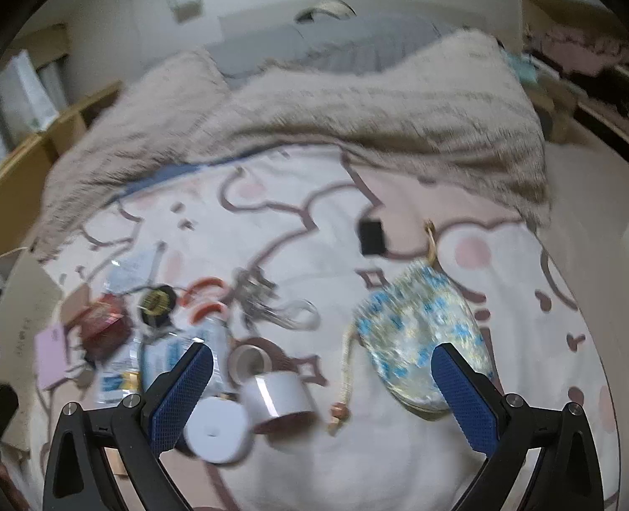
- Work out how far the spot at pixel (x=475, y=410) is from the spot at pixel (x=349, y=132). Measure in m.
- 0.35 m.
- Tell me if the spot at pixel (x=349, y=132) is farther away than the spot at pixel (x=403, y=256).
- Yep.
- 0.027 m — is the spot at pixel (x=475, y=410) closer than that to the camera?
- Nope.
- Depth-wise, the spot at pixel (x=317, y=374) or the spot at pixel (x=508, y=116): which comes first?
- The spot at pixel (x=317, y=374).
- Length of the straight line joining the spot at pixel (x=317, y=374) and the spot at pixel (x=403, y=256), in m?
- 0.13 m.
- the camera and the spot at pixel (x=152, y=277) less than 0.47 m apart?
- Yep.
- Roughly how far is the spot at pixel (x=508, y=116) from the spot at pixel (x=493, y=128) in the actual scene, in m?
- 0.04 m.
